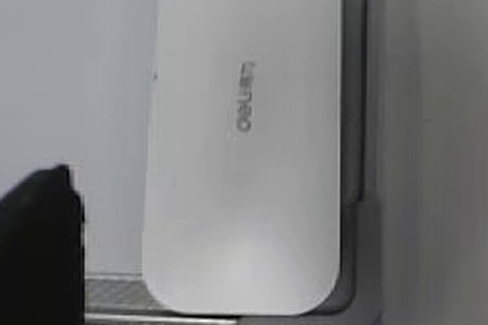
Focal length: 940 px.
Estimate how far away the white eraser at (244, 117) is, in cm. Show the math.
Real span ≈ 6.1 cm
Opposite edges: (150, 117), (338, 118)
Span in pixels = √((338 - 150)² + (118 - 117)²) = 188 px
Depth = focal length × real span / span in pixels = 940 × 6.1 / 188 = 30.5 cm
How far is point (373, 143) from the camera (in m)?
0.335
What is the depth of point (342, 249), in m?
0.317
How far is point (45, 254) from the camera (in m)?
0.102
